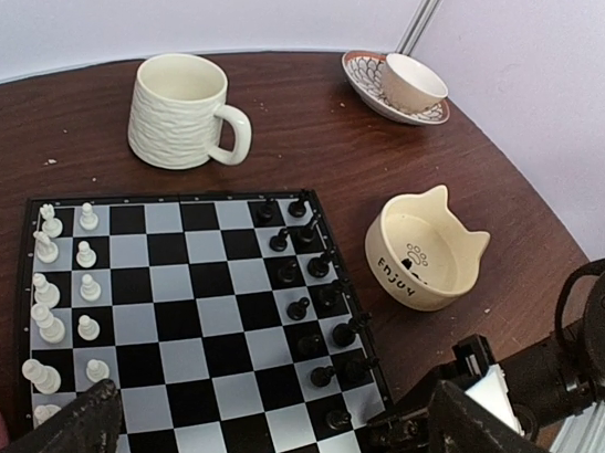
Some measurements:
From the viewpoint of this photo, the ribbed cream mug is 31.7 centimetres away.
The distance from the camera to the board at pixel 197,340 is 25.7 centimetres.
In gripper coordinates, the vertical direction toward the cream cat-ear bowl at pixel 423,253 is down.
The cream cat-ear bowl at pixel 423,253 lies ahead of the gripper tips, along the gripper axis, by 27.1 centimetres.
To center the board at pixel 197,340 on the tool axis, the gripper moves 5.7 centimetres to the left and 10.3 centimetres down.
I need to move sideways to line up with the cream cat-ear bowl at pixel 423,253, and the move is 16.2 centimetres to the right.
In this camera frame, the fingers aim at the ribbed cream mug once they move up.
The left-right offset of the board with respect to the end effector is 5.7 centimetres to the left.
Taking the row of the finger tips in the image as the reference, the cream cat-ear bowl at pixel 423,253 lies above it.
